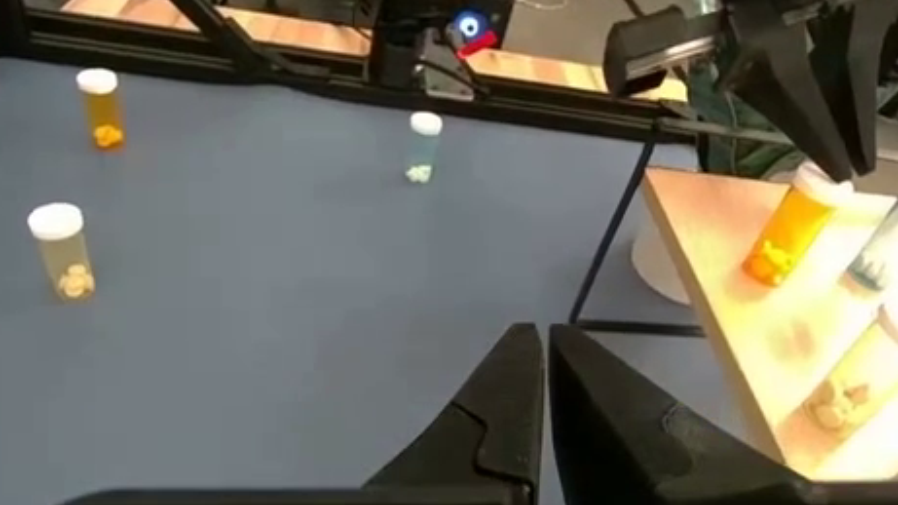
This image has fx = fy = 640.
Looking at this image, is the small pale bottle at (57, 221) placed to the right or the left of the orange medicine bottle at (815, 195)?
left
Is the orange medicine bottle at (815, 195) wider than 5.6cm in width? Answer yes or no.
No.
